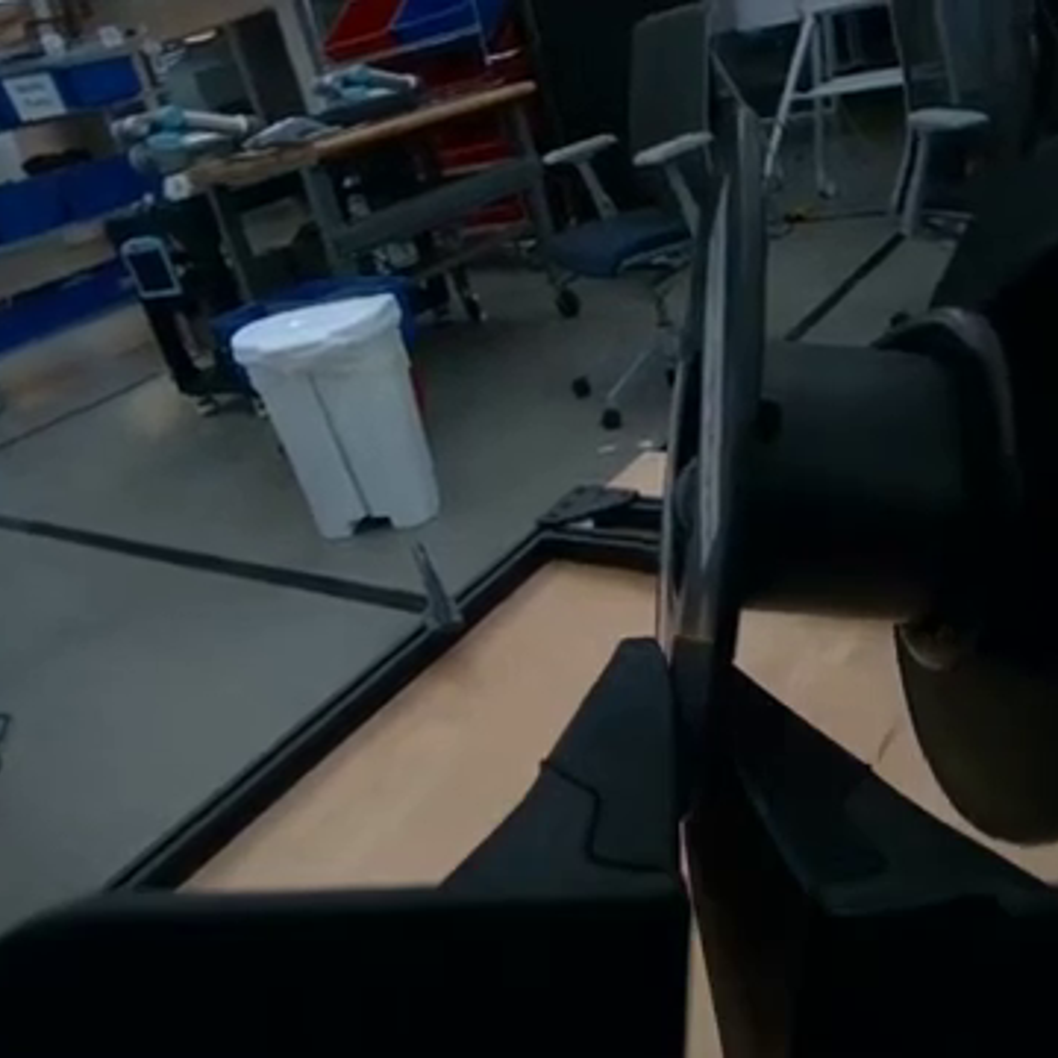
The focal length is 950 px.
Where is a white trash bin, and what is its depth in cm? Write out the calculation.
Location: (318, 354)
Edges: (310, 306), (358, 521)
Size in the image = √((358 - 310)² + (521 - 306)²) = 220 px
True size ≈ 60.8 cm
Distance = focal length · true size / size in the image = 950 · 60.8 / 220 = 262.5 cm
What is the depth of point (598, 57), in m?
3.90
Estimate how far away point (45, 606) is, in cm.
274.3
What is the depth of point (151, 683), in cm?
223.5
